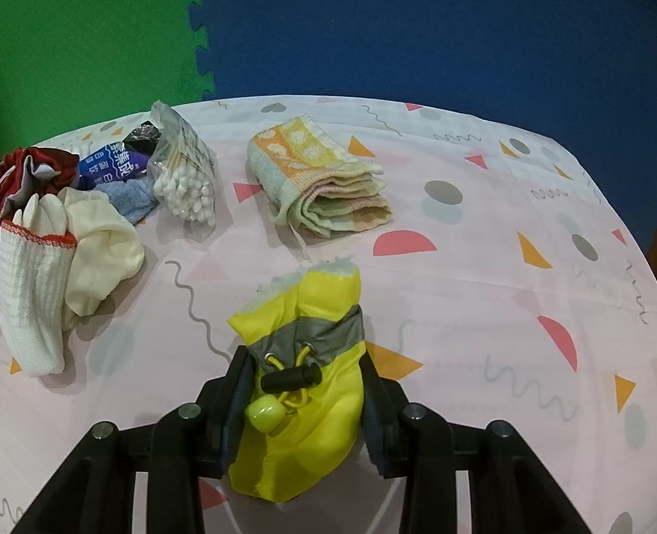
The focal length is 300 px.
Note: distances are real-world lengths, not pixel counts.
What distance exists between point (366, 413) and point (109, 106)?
0.58 meters

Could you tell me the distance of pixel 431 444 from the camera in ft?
0.21

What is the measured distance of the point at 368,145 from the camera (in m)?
0.26

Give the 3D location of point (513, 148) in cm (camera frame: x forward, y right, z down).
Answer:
(29.8, 23.3, -14.6)

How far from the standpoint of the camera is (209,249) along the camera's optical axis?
0.17 m

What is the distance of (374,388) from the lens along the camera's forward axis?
88 mm

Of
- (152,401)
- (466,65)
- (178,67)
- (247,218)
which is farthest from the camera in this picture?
(178,67)

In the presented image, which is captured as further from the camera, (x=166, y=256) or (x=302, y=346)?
(x=166, y=256)

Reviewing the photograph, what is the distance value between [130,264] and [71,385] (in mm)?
77

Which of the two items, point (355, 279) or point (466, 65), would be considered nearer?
point (355, 279)

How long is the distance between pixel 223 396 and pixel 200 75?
1.476 feet

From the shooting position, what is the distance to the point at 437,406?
112 mm

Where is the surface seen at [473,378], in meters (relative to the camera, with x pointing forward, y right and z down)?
(0.120, 0.068, 0.050)

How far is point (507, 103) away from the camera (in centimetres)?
32.4

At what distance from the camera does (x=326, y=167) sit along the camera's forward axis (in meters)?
0.16

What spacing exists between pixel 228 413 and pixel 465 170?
0.26m

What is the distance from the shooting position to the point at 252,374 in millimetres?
95

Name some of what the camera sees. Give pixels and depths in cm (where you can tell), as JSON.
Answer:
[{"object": "cream glove", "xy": [103, 250], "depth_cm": 12.7}, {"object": "yellow drawstring pouch", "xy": [305, 416], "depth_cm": 8.4}, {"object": "folded yellow-orange towel", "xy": [325, 182], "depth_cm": 14.9}, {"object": "red cloth", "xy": [8, 182]}, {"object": "blue packet", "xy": [115, 165], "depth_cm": 16.5}, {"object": "white knit sock", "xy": [34, 289]}]
